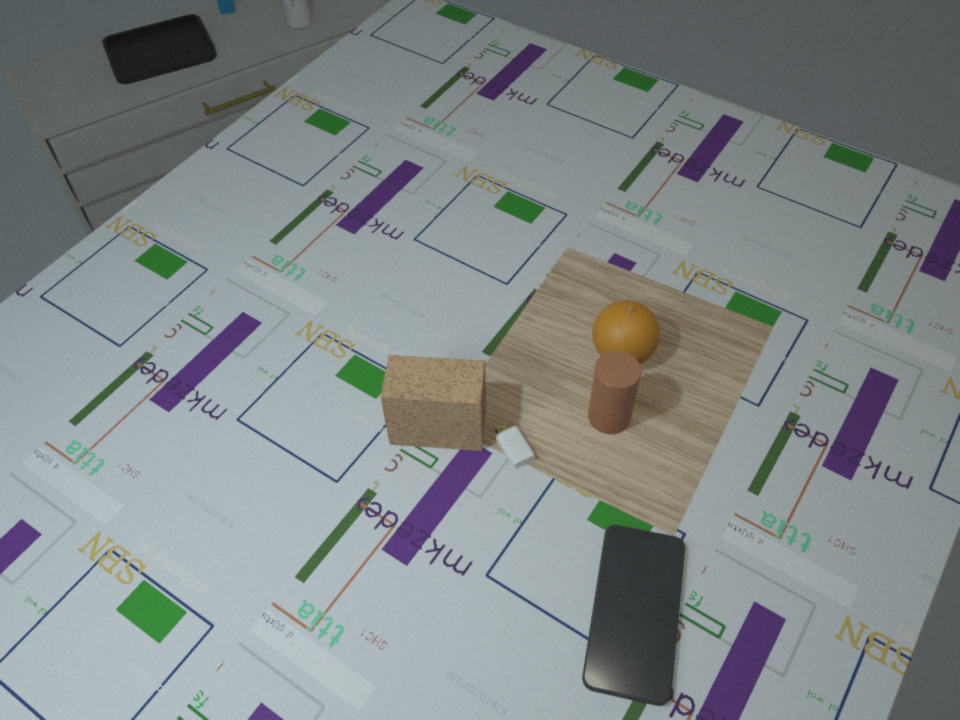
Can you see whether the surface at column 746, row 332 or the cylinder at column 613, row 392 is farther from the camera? the surface at column 746, row 332
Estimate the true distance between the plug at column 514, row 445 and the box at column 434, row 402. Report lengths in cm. about 10 centimeters
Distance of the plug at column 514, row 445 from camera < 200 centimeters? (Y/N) Y
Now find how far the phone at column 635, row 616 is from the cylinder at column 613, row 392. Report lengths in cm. about 21 centimeters
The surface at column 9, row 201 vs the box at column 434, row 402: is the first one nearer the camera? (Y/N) N
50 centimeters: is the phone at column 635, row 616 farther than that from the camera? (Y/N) Y
